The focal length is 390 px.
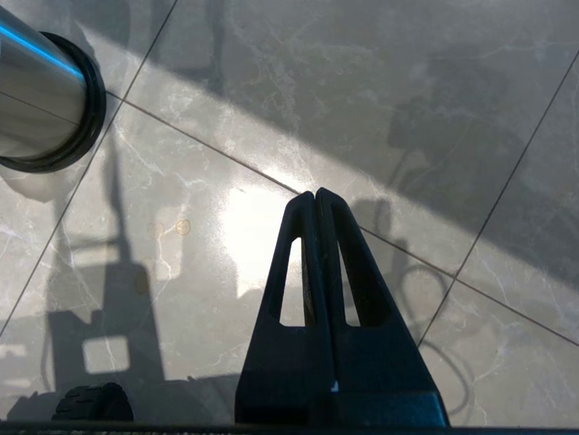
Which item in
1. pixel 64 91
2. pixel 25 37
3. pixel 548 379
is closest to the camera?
pixel 25 37

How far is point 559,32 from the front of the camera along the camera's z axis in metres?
0.581

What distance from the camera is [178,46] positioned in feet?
1.990

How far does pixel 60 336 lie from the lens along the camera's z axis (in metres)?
0.608

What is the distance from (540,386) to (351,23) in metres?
0.620

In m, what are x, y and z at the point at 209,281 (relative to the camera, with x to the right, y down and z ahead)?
(-0.125, 0.100, 0.600)

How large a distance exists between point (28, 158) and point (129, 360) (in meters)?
0.351

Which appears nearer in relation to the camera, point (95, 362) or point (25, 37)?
point (25, 37)

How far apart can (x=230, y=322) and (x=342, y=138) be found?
0.333 metres

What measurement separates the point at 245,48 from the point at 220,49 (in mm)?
39

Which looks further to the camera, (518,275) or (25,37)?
(518,275)

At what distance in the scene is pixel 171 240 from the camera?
0.604 metres

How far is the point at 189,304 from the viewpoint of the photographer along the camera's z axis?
23.67 inches

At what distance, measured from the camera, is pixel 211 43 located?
0.605 meters

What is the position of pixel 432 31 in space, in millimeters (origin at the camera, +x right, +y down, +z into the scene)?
(218, -283, 589)

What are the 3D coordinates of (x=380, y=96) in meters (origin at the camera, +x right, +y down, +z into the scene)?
(0.138, -0.183, 0.592)

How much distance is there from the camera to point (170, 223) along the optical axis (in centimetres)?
60.5

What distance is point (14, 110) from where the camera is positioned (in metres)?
0.462

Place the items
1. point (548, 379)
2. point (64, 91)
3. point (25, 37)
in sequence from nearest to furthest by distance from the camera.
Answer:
point (25, 37) → point (64, 91) → point (548, 379)

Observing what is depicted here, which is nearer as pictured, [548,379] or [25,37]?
[25,37]

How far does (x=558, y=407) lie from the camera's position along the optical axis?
1.884 feet

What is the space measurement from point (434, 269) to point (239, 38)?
0.466 meters

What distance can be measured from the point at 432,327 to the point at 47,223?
2.054 ft
